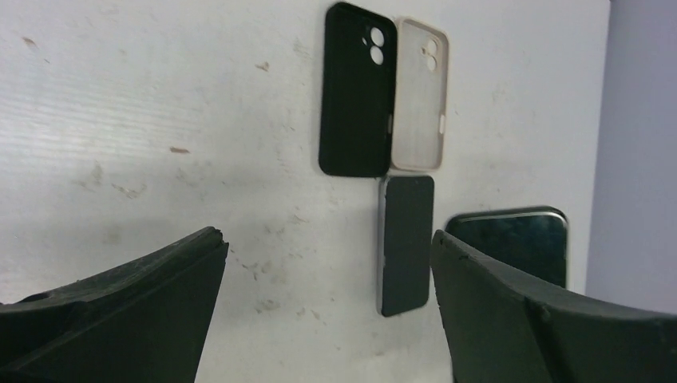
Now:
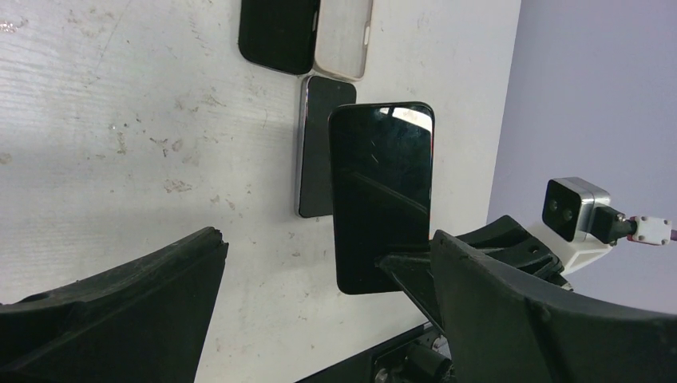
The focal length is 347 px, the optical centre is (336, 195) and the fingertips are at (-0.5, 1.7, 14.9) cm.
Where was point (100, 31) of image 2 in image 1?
[201, 179]
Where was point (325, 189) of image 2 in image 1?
[409, 285]
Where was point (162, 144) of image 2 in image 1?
[253, 268]
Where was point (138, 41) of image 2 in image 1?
[231, 180]
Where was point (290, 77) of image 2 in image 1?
[368, 181]
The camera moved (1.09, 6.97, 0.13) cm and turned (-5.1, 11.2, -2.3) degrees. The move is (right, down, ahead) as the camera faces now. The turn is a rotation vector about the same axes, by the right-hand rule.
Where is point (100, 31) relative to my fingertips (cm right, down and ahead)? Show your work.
Same point in image 1: (201, 179)
Lens distortion: small
With the camera's turn undone = (201, 179) rotated by (5.1, -11.2, 2.3) degrees = (115, 137)
Shift in y = 137 - 31 = 106 px
Pixels from centre = 137 - 195 = -58 px
Depth = (focal length · move down - pixels from centre · move ahead) / shift = (347 · 6.97 - (-58) · 0.13) / 106 = (2418.59 - (-7.54)) / 106 = 2426.13 / 106 = 22.9 cm
Right of the camera ≈ -15.8 cm
Down from the camera ≈ -11.0 cm
Offset = (right, down, depth) - fingertips = (-15.8, -11.0, 22.9) - (-0.5, 1.7, 14.9) = (-15.3, -12.7, 8.0) cm
Between the fingers? no
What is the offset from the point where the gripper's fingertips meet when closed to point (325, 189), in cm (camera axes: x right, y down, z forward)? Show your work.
Same point in image 1: (409, 285)
Lens distortion: small
With the camera's turn undone = (409, 285) rotated by (5.1, -11.2, 2.3) degrees = (336, 253)
Shift in y = 253 - 189 = 64 px
Pixels from centre = 253 - 195 = 58 px
Depth = (focal length · move down - pixels from centre · move ahead) / shift = (347 · 6.97 - 58 · 0.13) / 64 = (2418.59 - 7.54) / 64 = 2411.05 / 64 = 37.7 cm
Right of the camera = (x - centre x) · depth / focal length = (325 - 336) · 37.7 / 347 = -1.2 cm
Down from the camera = (y - centre y) · depth / focal length = (189 - 195) · 37.7 / 347 = -0.7 cm
Offset = (right, down, depth) - fingertips = (-1.2, -0.7, 37.7) - (-0.5, 1.7, 14.9) = (-0.7, -2.4, 22.8) cm
Between the fingers? no
